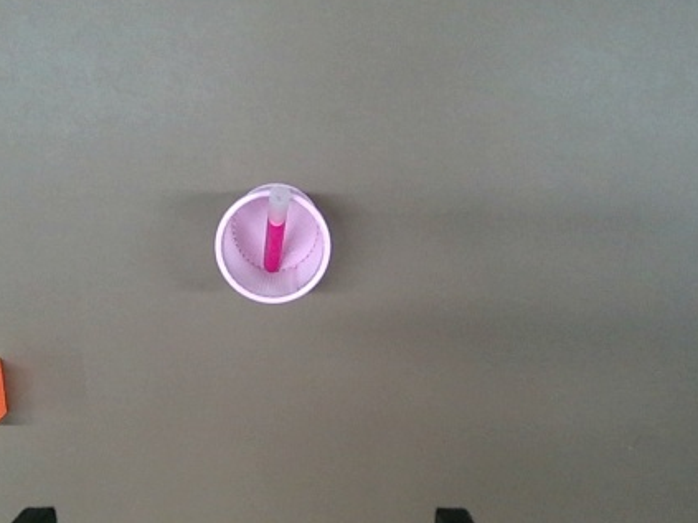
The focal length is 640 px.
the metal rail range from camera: not in frame
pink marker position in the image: [274, 236]
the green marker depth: no green marker in view
